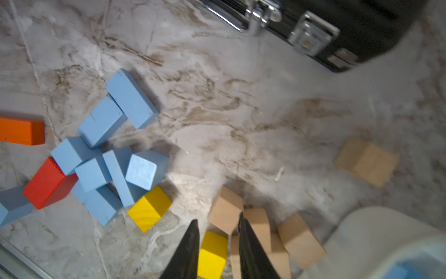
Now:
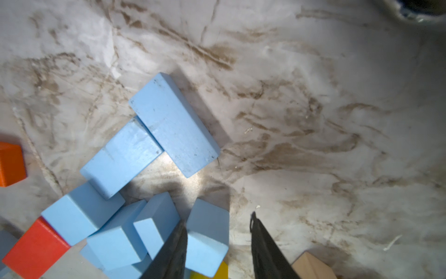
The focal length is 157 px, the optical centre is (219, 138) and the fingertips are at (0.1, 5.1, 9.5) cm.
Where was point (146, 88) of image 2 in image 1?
[114, 77]
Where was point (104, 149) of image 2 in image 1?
[90, 114]
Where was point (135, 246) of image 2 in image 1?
[103, 172]
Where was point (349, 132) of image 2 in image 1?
[232, 96]
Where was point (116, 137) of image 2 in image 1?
[97, 106]
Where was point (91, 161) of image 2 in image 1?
[82, 123]
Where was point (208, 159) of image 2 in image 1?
[148, 115]
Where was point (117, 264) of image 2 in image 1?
[92, 185]
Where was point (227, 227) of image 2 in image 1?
[167, 168]
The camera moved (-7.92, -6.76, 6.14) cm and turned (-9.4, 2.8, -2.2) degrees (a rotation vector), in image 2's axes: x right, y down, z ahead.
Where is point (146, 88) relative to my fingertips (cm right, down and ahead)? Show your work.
In image 1: (114, 77)
Lens distortion: small, but non-square pixels can throw off triangulation
Depth ~ 9.5 cm
Right of the camera ~ -4.4 cm
Down from the camera ~ -2.8 cm
Offset = (right, down, depth) - fingertips = (-4.4, -2.8, 9.5) - (0.1, 5.1, 9.5) = (-4.5, -7.9, 0.0) cm
Between the fingers? no
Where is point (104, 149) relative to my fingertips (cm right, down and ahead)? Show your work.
In image 1: (90, 114)
Lens distortion: small
Corrected for the turn = (90, 114) rotated by (9.4, -2.8, 2.2) degrees = (72, 79)
Parallax in y = 79 - 149 = -70 px
Pixels from centre = 79 - 138 = -59 px
Depth = (focal length * move down - pixels from centre * move ahead) / parallax = (157 * (-6.76) - (-59) * 6.14) / (-70) = (-1061.32 - (-362.26)) / (-70) = -699.06 / (-70) = 10.0 cm
Right of the camera = (x - centre x) * depth / focal length = (104 - 219) * 10.0 / 157 = -7.3 cm
Down from the camera = (y - centre y) * depth / focal length = (149 - 138) * 10.0 / 157 = 0.7 cm
Offset = (right, down, depth) - fingertips = (-7.3, 0.7, 10.0) - (0.1, 5.1, 9.5) = (-7.4, -4.4, 0.5) cm
Between the fingers? no
